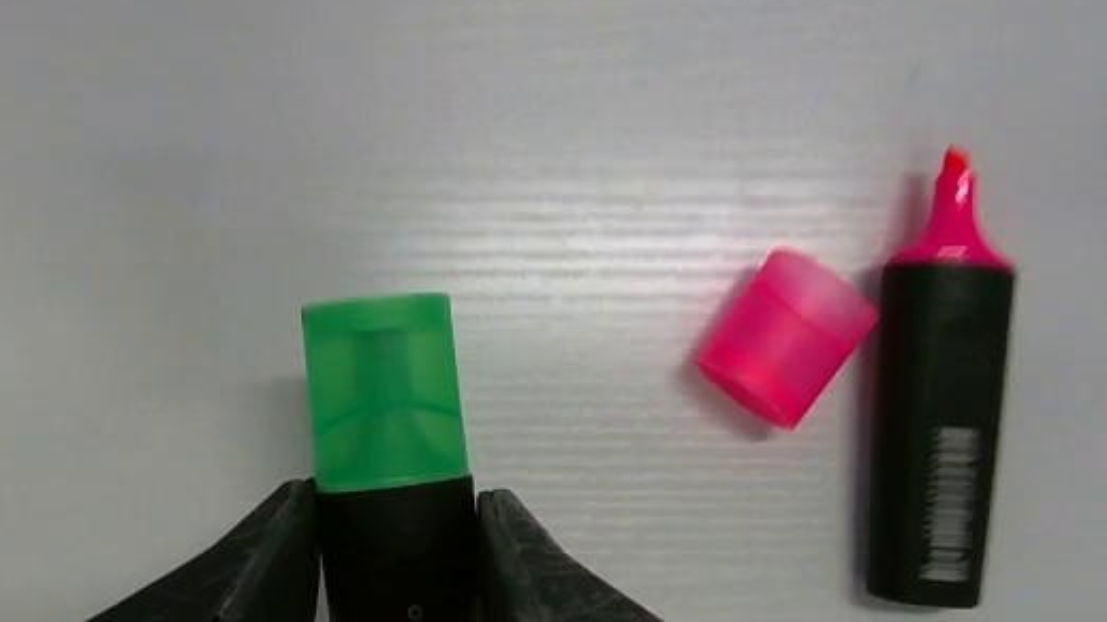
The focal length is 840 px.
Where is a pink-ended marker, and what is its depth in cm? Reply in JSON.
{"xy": [949, 283], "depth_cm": 17.1}
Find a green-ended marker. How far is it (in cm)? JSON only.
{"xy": [394, 484], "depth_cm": 13.5}
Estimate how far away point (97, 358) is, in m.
0.182
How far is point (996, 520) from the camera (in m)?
0.184
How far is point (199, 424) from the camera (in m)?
0.182
